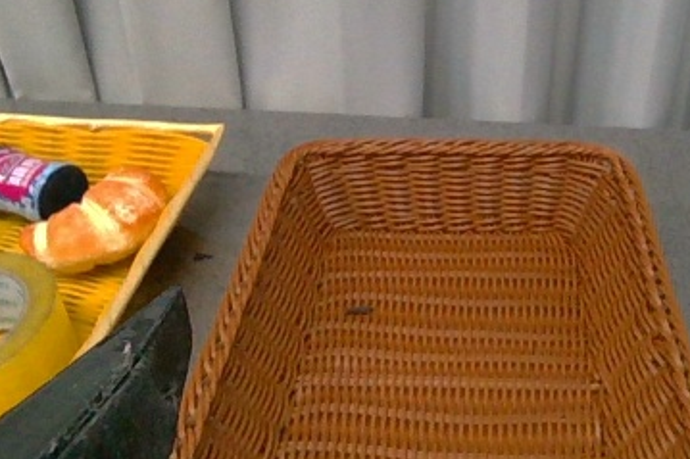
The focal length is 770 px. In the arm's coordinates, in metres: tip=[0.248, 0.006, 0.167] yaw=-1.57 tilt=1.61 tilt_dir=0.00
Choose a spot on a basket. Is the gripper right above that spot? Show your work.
Basket: pixel (446, 390)
Where the gripper would land: below the picture
Error right in the picture ≈ -0.002 m
Error up in the picture ≈ 0.233 m
Picture right, in the arm's axes = (cos(yaw), sin(yaw)) = (cos(-1.57), sin(-1.57)) = (0.001, -1.000)
Picture up, in the arm's axes = (-sin(yaw), cos(yaw)) = (1.000, 0.001)
Move = error right · picture right + error up · picture up = -0.002 · (0.001, -1.000) + 0.233 · (1.000, 0.001) = (0.233, 0.002) m
New position = tip + move = (0.248, 0.006) + (0.233, 0.002) = (0.481, 0.008) m
Length of the move = √(0.233² + 0.002²) = 0.233 m
Lined up (within 0.02 m)? 0.233 ≥ 0.02, so no
